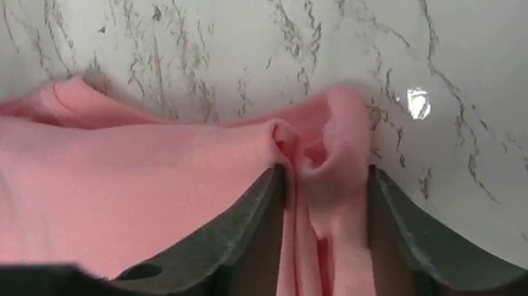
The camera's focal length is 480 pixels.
Operator: the pink cloth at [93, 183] less than 7 cm from the end effector fingertips
True or false?
Robot: false
